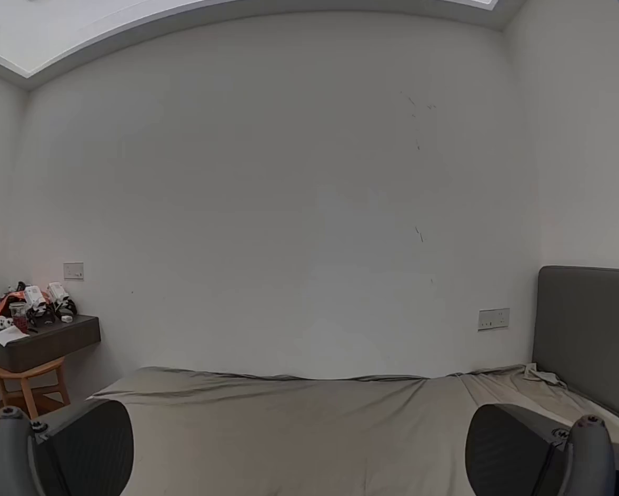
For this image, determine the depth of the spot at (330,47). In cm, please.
It's about 121.1 cm away.
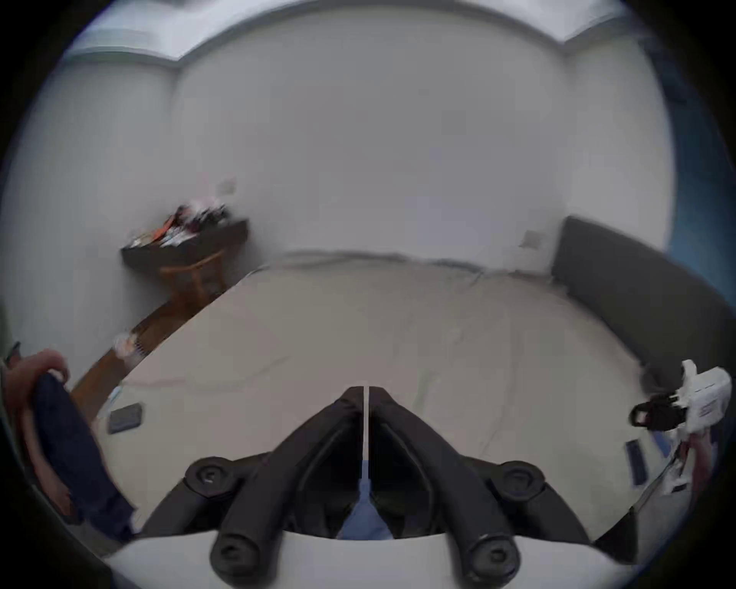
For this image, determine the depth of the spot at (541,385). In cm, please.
It's about 45.3 cm away.
